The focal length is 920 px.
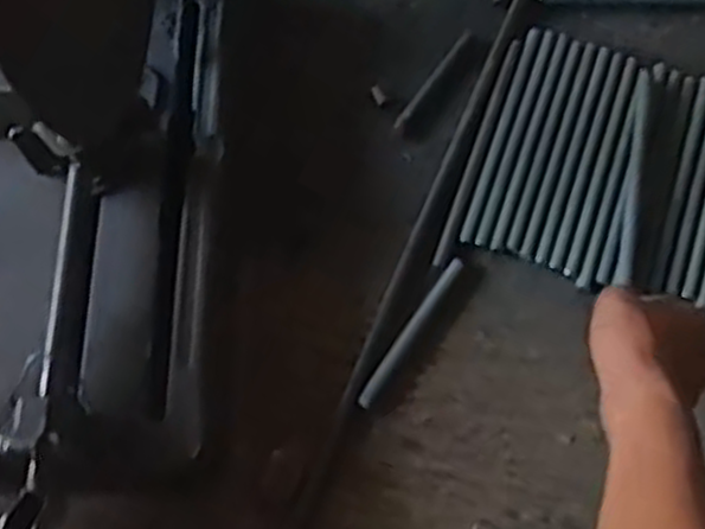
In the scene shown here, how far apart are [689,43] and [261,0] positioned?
357 mm

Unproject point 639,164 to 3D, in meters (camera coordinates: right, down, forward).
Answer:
(0.227, -0.079, 0.727)

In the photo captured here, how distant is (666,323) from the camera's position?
56.3 cm

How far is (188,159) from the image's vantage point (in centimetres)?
67.9

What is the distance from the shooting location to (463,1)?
2.621 ft

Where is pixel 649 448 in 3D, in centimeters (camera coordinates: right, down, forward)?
(14.2, 8.8, 43.8)

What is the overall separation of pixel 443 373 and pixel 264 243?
176 mm

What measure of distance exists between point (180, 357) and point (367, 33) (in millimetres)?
337

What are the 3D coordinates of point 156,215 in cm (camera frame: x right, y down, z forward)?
(-14.3, -3.6, 66.7)

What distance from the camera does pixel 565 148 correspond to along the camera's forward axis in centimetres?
73.8

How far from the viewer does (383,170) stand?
0.747 meters

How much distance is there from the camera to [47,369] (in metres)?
0.586

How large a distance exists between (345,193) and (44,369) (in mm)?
282

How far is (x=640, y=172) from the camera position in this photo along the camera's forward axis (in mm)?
725

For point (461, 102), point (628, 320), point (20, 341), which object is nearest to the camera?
point (628, 320)

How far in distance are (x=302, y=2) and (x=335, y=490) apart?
409mm

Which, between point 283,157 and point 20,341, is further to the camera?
point 283,157

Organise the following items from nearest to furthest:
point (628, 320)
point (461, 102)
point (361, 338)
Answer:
point (628, 320), point (361, 338), point (461, 102)

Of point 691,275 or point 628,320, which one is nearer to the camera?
point 628,320

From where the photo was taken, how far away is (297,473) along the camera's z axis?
25.60 inches

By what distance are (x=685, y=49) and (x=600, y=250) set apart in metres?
0.199

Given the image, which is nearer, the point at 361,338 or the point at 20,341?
the point at 20,341

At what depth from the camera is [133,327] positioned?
0.634 meters
